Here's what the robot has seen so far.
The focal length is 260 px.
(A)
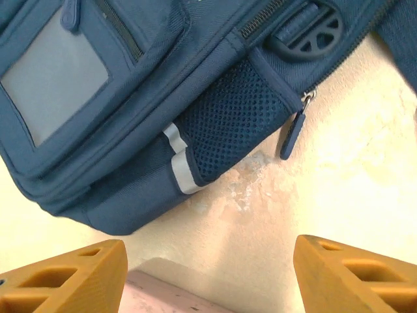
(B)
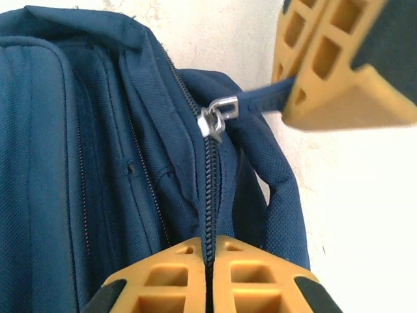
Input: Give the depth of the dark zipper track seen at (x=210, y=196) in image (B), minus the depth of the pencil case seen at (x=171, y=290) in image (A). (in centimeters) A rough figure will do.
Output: -10
